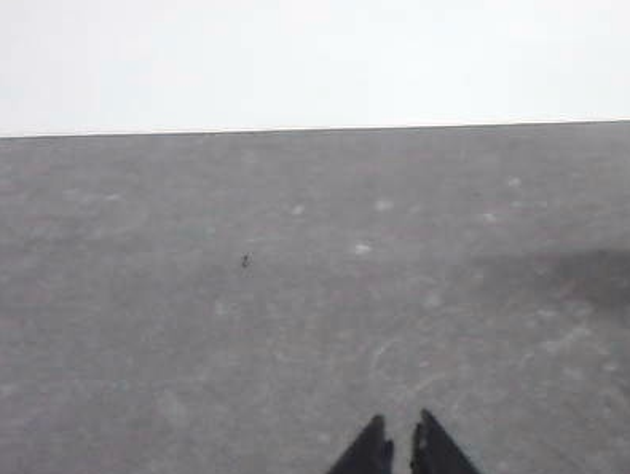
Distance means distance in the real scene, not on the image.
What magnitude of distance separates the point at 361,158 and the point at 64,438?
38.4 centimetres

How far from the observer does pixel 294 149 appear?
688 millimetres

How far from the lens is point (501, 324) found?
394mm

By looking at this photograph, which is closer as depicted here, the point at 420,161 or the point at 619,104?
the point at 420,161

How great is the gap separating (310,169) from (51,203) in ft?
0.67

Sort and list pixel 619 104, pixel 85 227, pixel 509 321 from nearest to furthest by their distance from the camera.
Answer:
1. pixel 509 321
2. pixel 85 227
3. pixel 619 104

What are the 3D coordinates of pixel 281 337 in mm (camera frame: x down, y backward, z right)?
(55, -400, -18)

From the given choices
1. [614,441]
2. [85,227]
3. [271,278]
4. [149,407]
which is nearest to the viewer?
[614,441]

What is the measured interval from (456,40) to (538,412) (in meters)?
0.46

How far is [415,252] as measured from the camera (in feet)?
1.57

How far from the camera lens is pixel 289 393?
35.5 centimetres

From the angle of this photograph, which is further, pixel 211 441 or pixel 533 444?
pixel 211 441

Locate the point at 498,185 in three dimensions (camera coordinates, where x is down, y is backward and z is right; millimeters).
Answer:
(-42, -579, 149)

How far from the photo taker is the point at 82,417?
1.158 ft

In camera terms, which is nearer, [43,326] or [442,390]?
[442,390]

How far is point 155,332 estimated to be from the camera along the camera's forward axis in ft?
1.36

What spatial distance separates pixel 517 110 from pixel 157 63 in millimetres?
356

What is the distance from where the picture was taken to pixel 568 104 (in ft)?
2.35

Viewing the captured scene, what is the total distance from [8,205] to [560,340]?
0.44 m

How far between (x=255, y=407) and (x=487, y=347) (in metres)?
0.12

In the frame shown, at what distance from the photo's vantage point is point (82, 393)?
1.211 ft

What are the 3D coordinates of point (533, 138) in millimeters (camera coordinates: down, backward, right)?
(-96, -682, 209)

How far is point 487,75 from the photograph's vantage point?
709mm
